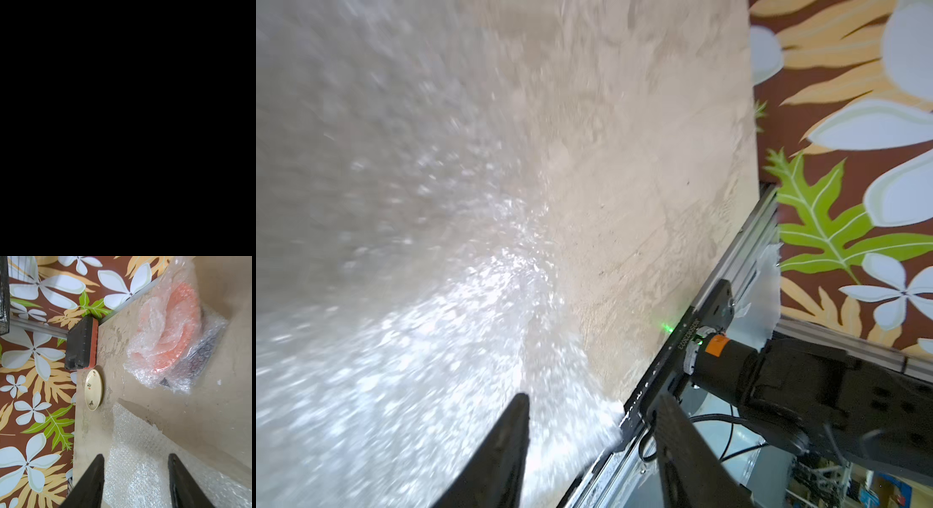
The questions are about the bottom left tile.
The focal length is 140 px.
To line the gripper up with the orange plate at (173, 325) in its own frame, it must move 6.4cm up.
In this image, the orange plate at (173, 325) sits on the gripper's right.
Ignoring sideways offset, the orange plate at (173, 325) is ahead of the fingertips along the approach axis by 15.2cm.
